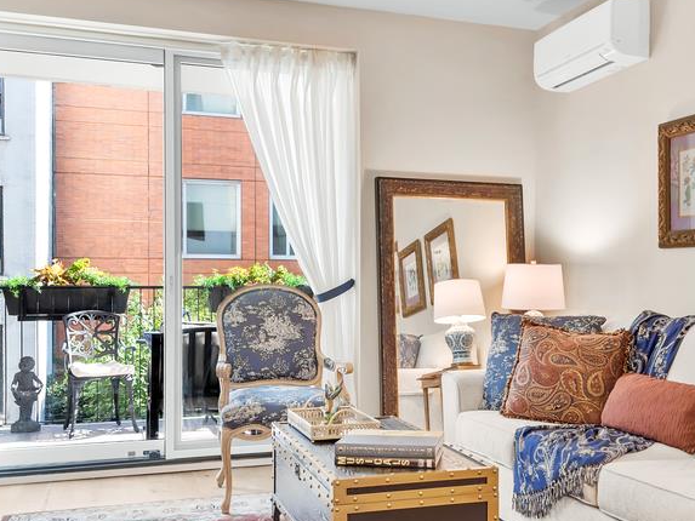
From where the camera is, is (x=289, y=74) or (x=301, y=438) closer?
(x=301, y=438)

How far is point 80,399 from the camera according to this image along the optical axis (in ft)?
16.1

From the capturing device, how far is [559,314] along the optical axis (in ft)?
16.0

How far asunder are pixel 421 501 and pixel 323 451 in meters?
0.47

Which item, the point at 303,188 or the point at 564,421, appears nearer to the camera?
the point at 564,421

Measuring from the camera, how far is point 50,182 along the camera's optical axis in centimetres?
482

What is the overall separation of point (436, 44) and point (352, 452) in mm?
3404

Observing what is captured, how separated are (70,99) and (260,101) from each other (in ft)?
3.46

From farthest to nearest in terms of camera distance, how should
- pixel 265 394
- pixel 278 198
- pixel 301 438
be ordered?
1. pixel 278 198
2. pixel 265 394
3. pixel 301 438

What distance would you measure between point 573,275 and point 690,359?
1.70 m

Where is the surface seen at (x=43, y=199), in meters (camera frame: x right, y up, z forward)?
(-1.67, 0.34, 4.81)

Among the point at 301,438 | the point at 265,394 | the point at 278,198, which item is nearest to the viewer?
the point at 301,438

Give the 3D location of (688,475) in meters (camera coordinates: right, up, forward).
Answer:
(1.03, -0.65, 2.45)

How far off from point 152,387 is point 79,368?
0.42 metres

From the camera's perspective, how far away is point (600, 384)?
336cm

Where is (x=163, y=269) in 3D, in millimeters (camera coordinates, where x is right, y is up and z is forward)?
(-1037, -55, 4893)

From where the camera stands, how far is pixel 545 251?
17.1ft

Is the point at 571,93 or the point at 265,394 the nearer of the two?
the point at 265,394

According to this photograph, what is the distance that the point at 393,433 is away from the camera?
252 centimetres

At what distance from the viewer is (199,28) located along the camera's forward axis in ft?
15.9

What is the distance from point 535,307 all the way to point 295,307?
1.34m

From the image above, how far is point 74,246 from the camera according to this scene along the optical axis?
484cm

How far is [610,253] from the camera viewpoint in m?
4.57
